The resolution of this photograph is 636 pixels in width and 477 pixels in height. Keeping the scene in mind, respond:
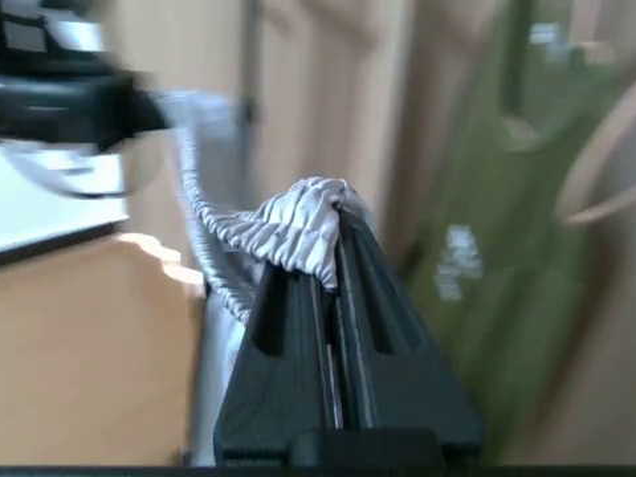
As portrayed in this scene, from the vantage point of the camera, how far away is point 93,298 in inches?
58.07

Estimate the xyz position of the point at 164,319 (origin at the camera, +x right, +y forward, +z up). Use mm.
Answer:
(-506, 1385, -270)

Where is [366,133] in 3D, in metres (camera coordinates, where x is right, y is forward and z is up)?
(0.082, 0.734, 0.179)

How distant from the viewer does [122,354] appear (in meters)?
1.25

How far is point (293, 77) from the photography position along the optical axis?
0.81m

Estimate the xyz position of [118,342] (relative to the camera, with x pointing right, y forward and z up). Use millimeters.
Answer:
(-623, 1294, -325)

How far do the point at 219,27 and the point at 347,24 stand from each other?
0.30 m

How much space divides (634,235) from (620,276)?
2.11 inches

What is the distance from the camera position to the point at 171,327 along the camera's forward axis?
1.35 metres

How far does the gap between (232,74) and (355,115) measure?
0.29 meters

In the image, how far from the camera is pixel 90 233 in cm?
181.8

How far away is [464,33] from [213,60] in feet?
1.61

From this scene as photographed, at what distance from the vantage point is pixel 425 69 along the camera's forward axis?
2.023 feet

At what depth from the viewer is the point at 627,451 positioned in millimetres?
606

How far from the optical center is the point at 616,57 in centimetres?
47.3

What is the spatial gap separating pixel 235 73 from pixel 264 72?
0.06 metres

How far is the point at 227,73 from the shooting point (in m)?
0.84

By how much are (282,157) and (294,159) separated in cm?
2.8
